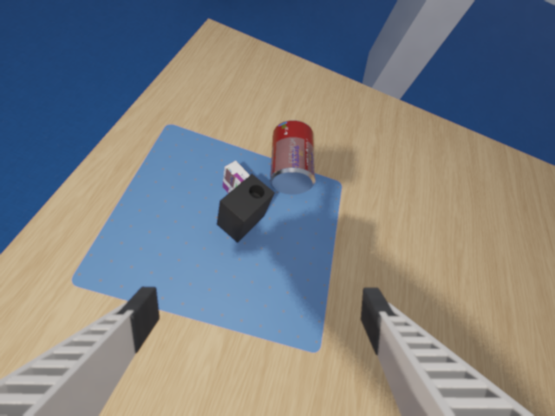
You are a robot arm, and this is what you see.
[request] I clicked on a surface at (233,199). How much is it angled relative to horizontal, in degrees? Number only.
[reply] 0
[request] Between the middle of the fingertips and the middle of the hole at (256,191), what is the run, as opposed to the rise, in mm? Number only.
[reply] 189
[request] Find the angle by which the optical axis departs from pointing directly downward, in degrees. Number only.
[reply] 32
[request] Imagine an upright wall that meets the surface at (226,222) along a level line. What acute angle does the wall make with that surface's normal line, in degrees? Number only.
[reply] 90
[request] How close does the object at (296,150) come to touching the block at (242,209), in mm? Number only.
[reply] 40
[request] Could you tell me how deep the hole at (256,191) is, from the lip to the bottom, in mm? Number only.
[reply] 22
